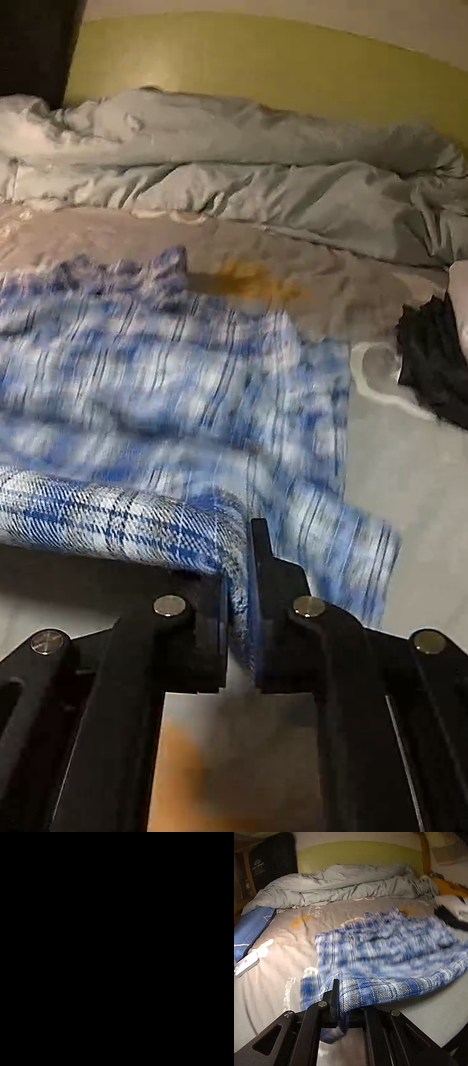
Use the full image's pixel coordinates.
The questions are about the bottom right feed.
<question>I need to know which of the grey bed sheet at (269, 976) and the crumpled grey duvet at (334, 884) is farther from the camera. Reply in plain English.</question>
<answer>It's the crumpled grey duvet.</answer>
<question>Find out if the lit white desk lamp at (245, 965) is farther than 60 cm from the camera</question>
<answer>Nope</answer>
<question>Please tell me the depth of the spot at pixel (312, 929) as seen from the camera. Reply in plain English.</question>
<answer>Looks like 44.9 cm.</answer>
